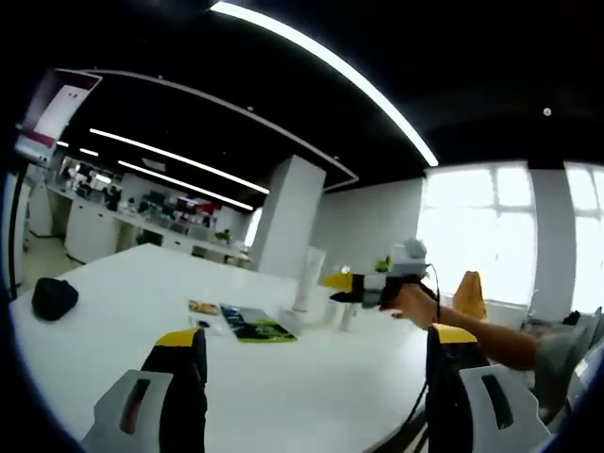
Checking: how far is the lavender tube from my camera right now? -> I don't see a lavender tube.
How far away from the viewer does the spot at pixel (x=411, y=265) sit? -> 30.7 cm
Locate any table with one point. -> (x=311, y=396)
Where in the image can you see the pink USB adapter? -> There isn't a pink USB adapter in this view.
Can the camera see the white pillar right now? (yes/no) -> Yes
